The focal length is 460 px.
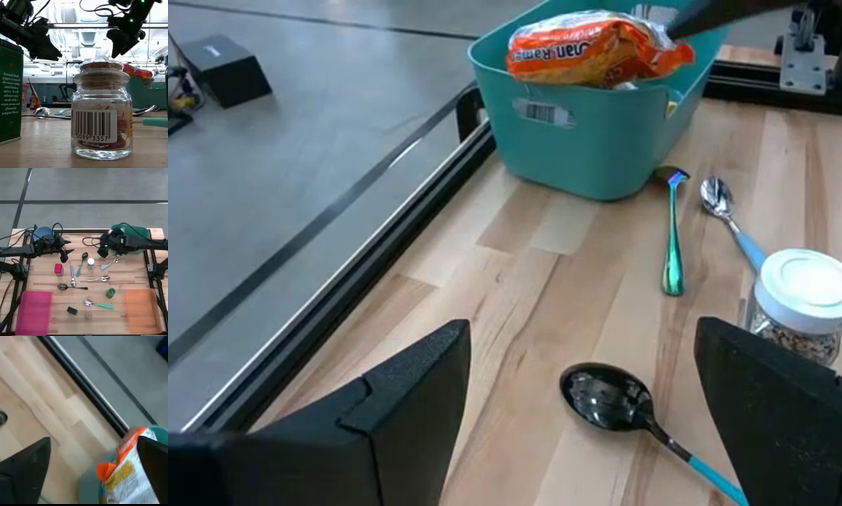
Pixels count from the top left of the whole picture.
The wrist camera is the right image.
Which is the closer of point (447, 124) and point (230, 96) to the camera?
point (447, 124)

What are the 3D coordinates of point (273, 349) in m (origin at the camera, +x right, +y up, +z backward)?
(-0.157, -0.066, -0.322)

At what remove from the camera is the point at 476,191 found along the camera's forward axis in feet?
1.498

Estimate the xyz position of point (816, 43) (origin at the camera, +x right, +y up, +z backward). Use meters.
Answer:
(0.418, 0.283, -0.575)

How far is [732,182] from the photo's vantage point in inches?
16.91

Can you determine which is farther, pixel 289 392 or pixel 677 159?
pixel 677 159

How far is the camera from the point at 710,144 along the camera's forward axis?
479 millimetres

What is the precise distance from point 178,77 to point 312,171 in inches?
53.78

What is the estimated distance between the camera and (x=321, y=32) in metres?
3.410

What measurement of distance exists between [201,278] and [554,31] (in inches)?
71.85

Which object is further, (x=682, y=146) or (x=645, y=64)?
(x=682, y=146)

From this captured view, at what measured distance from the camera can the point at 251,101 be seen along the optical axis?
270.7cm

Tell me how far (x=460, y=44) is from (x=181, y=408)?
2.552 meters

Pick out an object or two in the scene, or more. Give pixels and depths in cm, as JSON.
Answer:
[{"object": "orange ramen packet", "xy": [595, 51], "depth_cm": 30.4}, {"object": "teal bin", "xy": [583, 105], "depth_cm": 34.8}]

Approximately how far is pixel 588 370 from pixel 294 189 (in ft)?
6.742

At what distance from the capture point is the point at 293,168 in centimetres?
219.3

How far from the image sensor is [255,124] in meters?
2.529

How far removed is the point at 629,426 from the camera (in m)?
0.256
